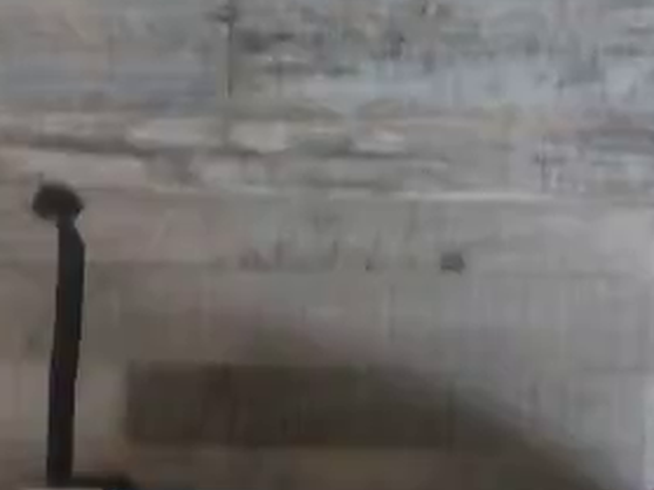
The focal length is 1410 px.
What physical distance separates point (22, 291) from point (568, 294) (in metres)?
0.372

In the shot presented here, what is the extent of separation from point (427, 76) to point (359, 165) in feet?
0.248

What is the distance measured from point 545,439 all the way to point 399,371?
0.107 meters

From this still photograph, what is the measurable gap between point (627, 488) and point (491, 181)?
0.738 feet

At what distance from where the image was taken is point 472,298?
95.7 centimetres

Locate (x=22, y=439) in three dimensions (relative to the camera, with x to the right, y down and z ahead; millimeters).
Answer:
(-209, 134, 963)

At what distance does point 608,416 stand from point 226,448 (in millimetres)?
259

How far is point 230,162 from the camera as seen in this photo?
0.960 metres

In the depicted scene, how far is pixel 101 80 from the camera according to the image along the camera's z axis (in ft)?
3.157

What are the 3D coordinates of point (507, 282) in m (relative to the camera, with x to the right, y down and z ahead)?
(0.122, 0.025, 0.957)

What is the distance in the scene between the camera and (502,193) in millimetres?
957

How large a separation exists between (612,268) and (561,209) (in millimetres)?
52

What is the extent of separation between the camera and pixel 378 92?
3.144 ft

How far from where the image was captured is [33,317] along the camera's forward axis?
3.161 ft

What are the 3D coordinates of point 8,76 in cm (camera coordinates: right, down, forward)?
(-21.9, -11.6, 96.4)

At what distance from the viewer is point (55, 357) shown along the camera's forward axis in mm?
963

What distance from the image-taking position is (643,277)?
95.5 cm

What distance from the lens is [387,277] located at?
958 millimetres
